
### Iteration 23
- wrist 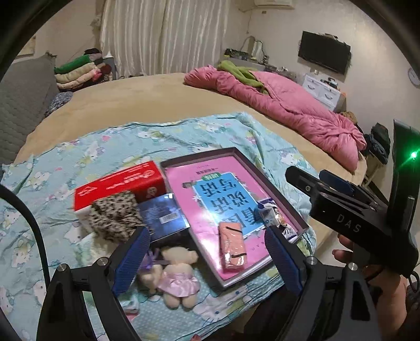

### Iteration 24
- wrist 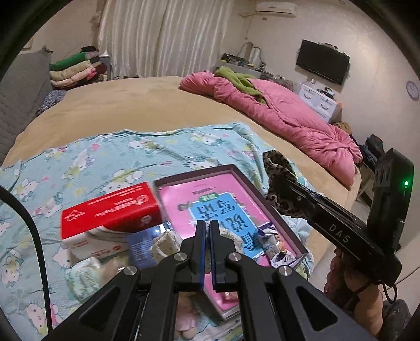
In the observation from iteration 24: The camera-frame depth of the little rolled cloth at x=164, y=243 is 12.9 centimetres.
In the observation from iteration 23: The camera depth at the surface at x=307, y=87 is 151.5 centimetres.
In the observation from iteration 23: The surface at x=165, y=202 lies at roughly 25.6 centimetres from the camera.
